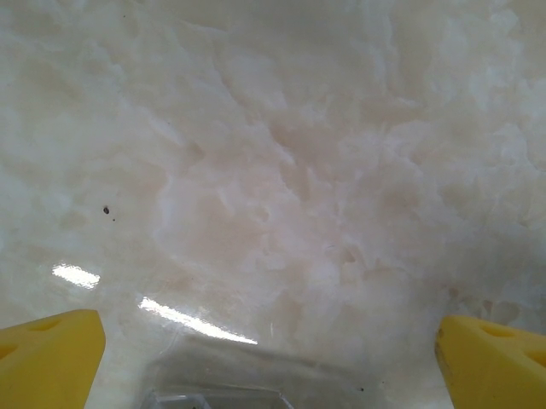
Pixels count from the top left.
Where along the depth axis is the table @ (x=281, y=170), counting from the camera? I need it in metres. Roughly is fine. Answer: Approximately 0.21 m.
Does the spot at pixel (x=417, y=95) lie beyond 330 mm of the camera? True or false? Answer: False
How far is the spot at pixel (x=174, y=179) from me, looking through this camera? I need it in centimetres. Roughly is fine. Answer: 19 cm, roughly.
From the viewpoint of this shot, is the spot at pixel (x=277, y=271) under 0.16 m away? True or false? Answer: False
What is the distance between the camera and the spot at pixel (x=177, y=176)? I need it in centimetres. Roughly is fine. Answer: About 19 cm from the camera.
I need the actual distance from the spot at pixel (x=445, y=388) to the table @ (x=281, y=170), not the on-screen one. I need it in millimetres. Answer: My estimate is 230 mm.
